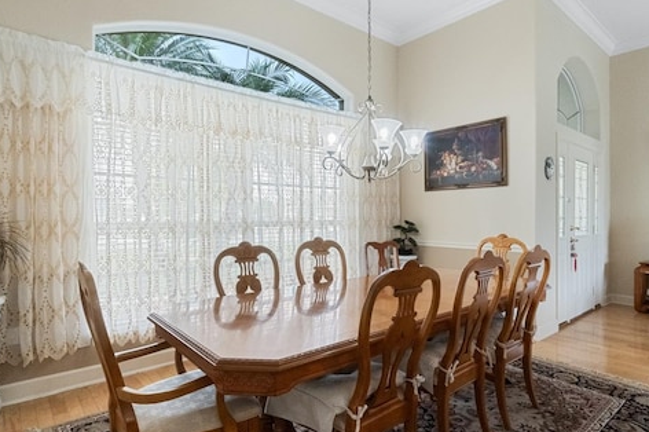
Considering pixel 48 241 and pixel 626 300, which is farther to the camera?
pixel 626 300

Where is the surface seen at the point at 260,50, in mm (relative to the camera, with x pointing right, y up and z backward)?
(-630, 1648, -3856)

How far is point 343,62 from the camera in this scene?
14.4 ft

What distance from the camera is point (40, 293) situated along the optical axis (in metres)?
2.56

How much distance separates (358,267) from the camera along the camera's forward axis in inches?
171

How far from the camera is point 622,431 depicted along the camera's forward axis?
215 centimetres

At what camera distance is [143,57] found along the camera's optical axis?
3222 mm

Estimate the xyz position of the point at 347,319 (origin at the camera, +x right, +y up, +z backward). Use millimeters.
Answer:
(111, -495, -1837)

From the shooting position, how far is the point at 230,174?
11.1 ft

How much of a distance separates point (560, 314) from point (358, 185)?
8.46 ft

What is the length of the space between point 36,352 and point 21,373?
0.59ft

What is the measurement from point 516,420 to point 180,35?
385 cm

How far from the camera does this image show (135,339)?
9.68 feet

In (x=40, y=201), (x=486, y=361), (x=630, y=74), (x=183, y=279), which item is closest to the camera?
(x=486, y=361)

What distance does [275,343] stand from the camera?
152 centimetres

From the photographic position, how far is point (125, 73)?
2911 mm

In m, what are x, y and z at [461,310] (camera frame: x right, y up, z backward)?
(0.65, -0.44, -1.80)

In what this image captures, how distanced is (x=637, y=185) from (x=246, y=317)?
5547 mm

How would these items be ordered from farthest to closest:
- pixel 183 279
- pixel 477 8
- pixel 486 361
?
pixel 477 8
pixel 183 279
pixel 486 361

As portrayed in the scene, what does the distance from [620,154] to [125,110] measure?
594 centimetres

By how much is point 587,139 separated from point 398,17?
2746mm

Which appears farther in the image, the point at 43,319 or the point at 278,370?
the point at 43,319

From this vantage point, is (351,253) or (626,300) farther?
(626,300)
